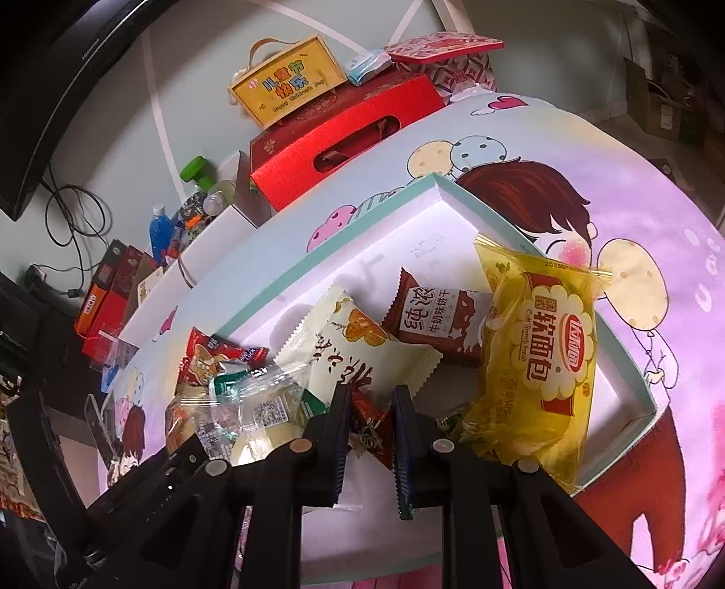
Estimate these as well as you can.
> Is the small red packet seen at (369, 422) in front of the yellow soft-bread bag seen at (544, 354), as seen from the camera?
No
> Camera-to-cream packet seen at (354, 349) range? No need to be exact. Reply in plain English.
Close to 15 cm.
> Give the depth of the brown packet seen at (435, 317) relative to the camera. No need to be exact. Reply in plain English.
It's roughly 15 cm from the lens.
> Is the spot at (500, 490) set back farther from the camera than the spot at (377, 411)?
No
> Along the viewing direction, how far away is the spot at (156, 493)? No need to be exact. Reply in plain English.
The camera is 9 cm from the spot at (156, 493).
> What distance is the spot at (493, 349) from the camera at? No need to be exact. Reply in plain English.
It's 10 cm away.
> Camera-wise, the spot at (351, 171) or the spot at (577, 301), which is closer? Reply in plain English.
The spot at (577, 301).
